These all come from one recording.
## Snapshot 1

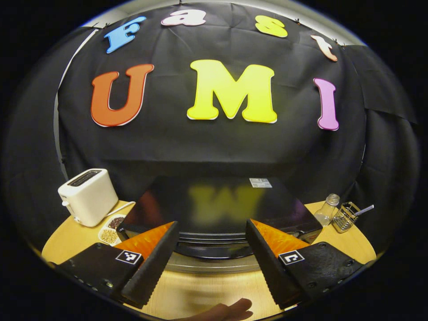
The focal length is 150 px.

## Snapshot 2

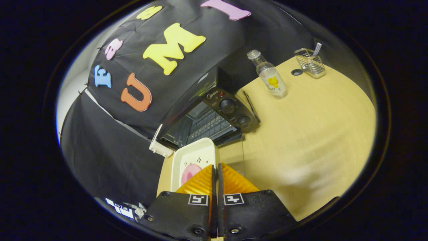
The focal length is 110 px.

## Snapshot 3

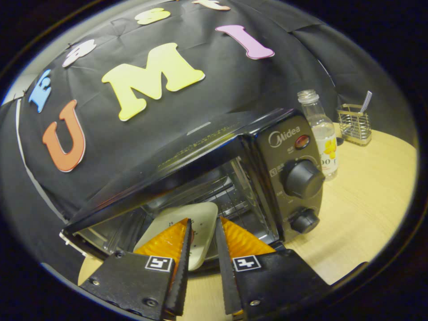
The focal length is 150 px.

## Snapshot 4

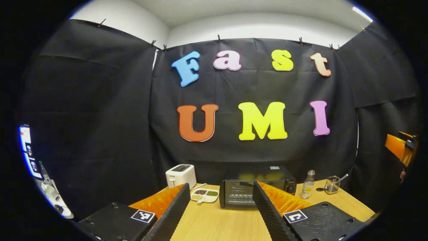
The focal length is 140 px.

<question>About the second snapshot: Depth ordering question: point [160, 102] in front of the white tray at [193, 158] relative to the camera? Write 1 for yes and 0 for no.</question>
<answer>0</answer>
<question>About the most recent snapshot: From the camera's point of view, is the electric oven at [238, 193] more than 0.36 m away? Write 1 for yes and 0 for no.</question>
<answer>1</answer>
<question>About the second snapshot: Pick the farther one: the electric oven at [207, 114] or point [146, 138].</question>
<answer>point [146, 138]</answer>
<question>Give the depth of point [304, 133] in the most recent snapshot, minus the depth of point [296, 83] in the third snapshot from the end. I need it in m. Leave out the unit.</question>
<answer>0.496</answer>
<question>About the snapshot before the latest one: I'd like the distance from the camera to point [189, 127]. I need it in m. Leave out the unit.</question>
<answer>0.474</answer>
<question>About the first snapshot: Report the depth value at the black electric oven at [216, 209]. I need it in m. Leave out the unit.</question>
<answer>0.216</answer>
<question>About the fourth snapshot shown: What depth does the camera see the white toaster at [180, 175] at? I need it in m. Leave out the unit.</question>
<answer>0.645</answer>
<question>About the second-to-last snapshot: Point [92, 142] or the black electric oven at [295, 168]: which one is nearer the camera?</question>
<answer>black electric oven at [295, 168]</answer>
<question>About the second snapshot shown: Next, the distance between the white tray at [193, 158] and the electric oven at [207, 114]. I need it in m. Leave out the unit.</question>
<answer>0.319</answer>
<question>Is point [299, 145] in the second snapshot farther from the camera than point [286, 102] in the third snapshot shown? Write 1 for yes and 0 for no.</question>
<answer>0</answer>
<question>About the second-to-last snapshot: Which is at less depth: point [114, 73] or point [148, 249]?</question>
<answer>point [148, 249]</answer>
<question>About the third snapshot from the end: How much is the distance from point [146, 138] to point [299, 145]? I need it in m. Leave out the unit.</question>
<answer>1.122</answer>
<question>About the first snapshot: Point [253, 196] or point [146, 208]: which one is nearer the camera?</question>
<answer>point [146, 208]</answer>
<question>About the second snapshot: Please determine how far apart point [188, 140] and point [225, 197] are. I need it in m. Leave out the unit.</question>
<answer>0.431</answer>
